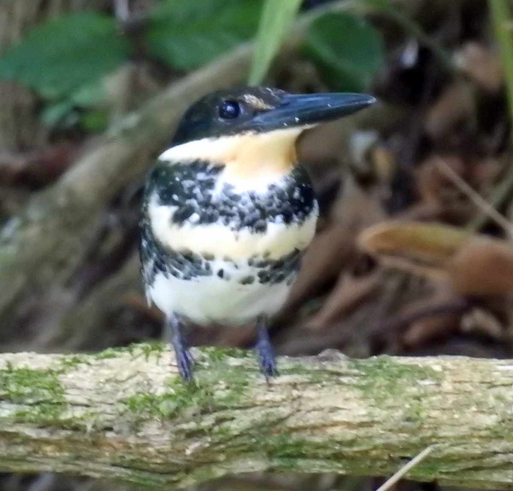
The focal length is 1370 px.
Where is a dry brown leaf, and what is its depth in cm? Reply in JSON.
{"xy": [413, 246], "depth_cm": 54.0}
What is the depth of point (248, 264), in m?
0.42
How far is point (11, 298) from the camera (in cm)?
59.6
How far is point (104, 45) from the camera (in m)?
0.58
